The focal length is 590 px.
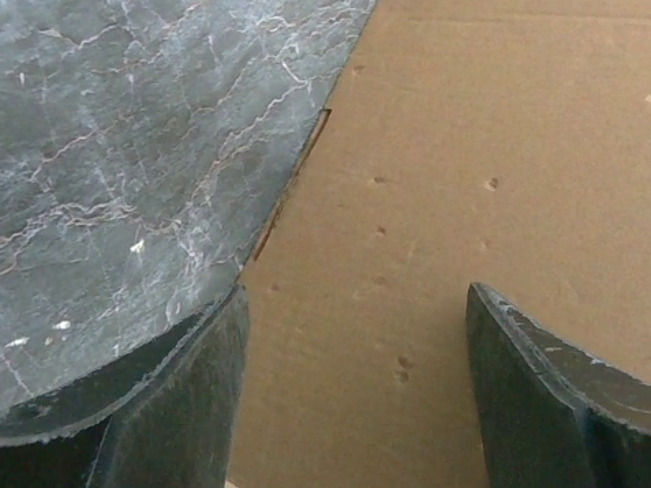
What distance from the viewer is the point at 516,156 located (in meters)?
0.167

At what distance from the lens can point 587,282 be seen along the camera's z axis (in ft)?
0.470

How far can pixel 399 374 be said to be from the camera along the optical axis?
0.150 metres

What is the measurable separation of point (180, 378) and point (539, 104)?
133 mm

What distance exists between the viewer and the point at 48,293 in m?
0.141

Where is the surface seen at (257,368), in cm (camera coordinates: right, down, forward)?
(-1.8, 3.4, 16.5)

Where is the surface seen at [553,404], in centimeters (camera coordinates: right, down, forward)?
(3.0, 2.1, 7.6)

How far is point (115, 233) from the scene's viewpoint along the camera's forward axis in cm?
15.2

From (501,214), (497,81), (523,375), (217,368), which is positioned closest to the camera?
(523,375)

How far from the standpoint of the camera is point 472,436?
135 mm

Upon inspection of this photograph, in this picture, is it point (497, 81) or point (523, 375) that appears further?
point (497, 81)

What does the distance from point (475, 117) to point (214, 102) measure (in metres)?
0.079

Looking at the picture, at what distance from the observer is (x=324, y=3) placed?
195 mm

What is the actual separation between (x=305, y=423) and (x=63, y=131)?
90 millimetres

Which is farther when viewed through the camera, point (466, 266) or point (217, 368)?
point (466, 266)

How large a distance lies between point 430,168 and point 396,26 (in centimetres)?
6.6

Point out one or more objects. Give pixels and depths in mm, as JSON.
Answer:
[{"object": "flat panel", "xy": [648, 164], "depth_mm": 151}]

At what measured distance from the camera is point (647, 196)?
14.7 cm
